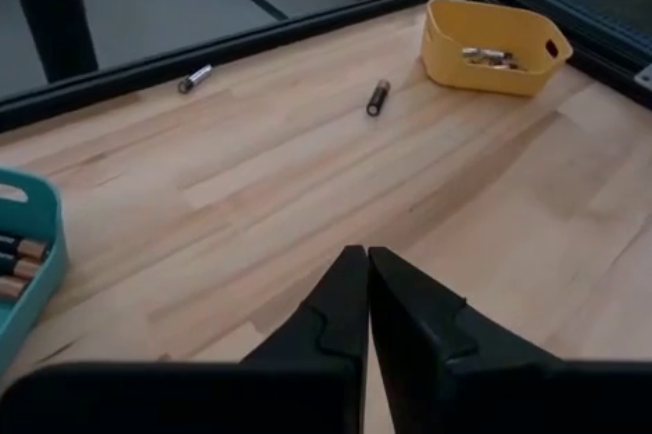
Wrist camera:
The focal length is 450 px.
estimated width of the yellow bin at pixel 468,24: 15 cm
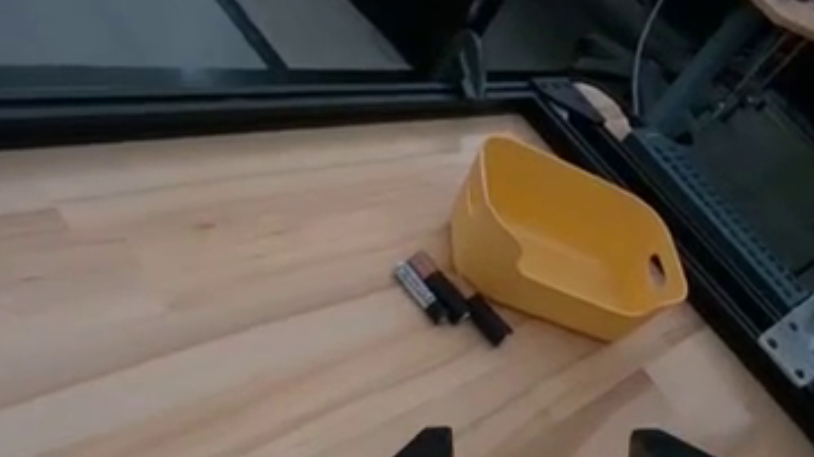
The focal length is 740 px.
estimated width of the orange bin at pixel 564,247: 16 cm
